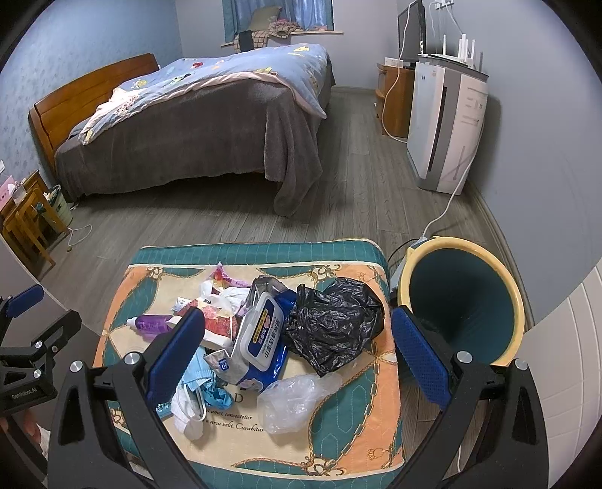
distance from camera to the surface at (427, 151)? 817 millimetres.
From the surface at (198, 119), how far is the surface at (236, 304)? 715 millimetres.
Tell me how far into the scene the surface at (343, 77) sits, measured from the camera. 2426 millimetres.
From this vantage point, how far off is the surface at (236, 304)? 322 millimetres.
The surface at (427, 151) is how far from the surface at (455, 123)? 190 millimetres.
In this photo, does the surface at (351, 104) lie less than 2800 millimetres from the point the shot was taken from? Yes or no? Yes.
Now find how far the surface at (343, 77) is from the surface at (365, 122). 1522 millimetres.
